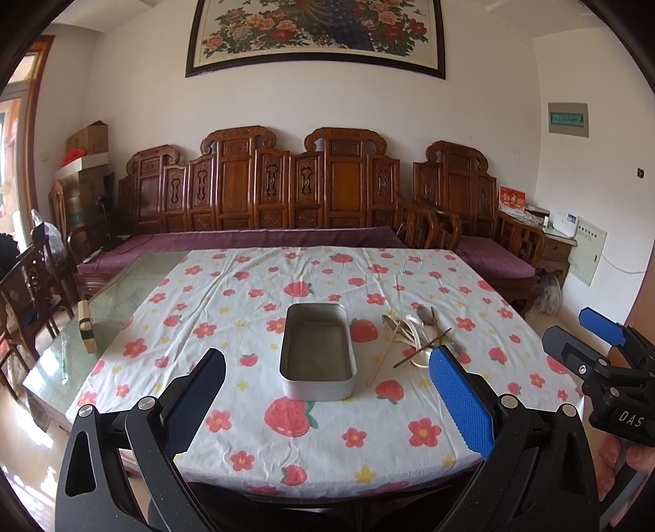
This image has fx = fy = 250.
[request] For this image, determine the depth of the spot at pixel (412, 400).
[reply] Around 37.1 cm.
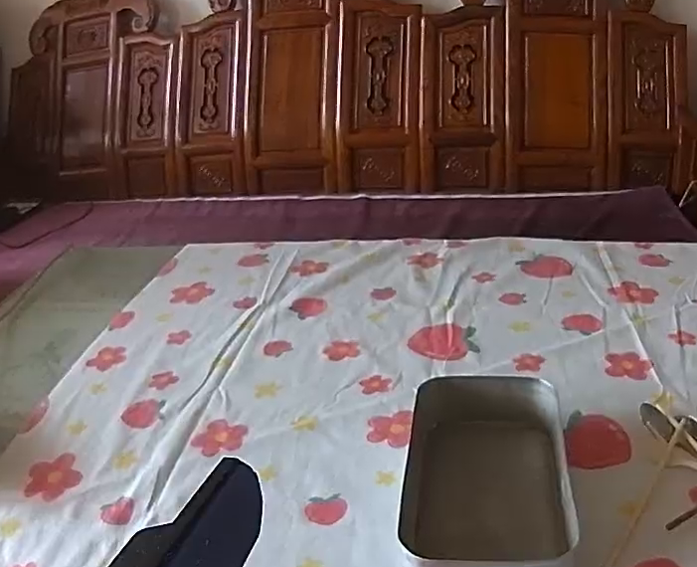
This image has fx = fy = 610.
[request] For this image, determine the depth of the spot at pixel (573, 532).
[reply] Around 36.3 cm.
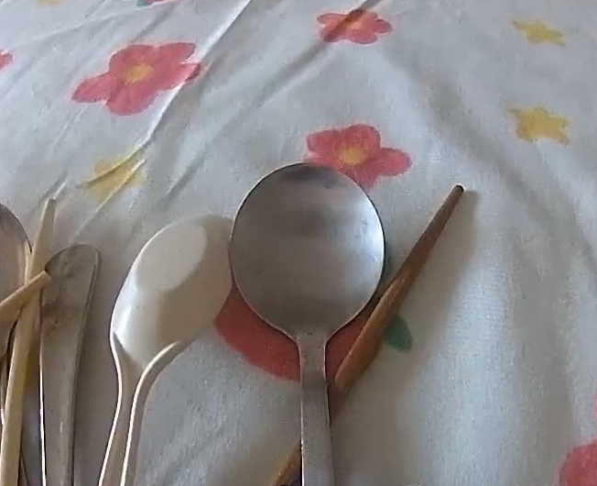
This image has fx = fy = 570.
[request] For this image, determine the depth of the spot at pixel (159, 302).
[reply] Around 13.7 cm.
